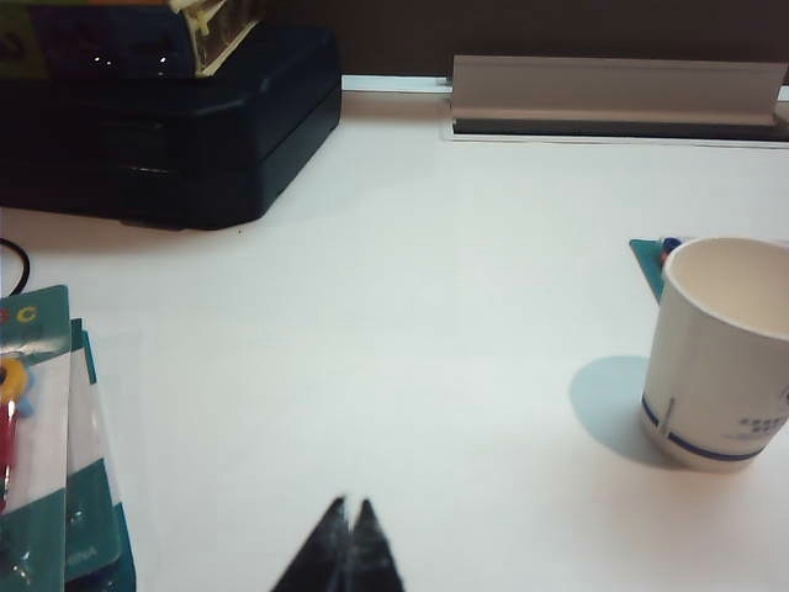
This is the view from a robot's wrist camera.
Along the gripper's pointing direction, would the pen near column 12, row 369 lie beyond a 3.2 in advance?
Yes.
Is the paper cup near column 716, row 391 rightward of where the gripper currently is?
Yes.
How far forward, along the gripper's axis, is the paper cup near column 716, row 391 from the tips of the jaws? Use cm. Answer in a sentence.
Looking down the gripper's axis, the fingertips are behind the paper cup near column 716, row 391 by 11.2 cm.
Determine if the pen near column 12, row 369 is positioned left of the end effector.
Yes.
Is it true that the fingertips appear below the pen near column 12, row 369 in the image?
Yes.
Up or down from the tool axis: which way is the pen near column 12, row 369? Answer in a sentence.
To aim directly at the pen near column 12, row 369, the end effector must shift, in its own frame, down.
